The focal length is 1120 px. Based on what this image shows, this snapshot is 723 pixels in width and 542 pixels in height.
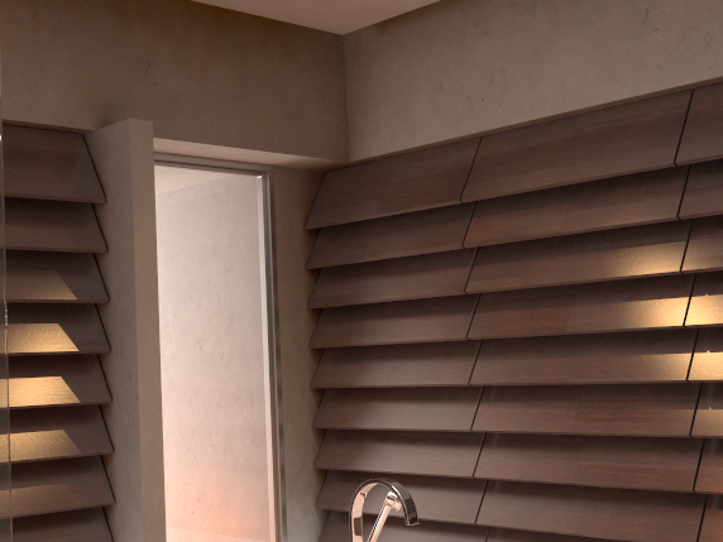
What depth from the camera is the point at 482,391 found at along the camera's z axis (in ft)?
15.3

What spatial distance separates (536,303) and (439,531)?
3.61 ft

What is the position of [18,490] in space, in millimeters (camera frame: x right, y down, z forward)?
(-1218, 781, 3922)

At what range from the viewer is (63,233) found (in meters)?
4.13

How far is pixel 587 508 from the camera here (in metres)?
4.24

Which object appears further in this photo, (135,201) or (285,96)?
(285,96)

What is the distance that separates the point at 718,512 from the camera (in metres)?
3.87

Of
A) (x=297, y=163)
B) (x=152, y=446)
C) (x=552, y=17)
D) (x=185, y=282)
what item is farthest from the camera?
(x=297, y=163)

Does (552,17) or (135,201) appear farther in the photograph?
(552,17)

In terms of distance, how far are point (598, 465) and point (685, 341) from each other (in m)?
0.58

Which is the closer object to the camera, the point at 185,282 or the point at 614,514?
the point at 614,514

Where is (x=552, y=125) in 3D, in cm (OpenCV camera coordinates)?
(76, -58, 452)

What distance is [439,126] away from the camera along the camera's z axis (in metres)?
4.86

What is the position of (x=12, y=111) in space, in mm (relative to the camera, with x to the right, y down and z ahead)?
(-1279, -582, 4077)

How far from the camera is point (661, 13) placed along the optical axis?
4108 mm

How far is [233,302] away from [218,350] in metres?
0.24

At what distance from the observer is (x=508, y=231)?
450 cm

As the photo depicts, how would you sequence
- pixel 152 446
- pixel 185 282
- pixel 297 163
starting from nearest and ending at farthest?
pixel 152 446 → pixel 185 282 → pixel 297 163

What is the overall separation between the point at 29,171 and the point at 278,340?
155cm

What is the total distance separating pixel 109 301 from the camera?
4215 millimetres

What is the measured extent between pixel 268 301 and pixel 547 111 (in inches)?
62.4

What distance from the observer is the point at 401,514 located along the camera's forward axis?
15.9 feet

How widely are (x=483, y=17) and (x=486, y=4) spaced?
2.0 inches
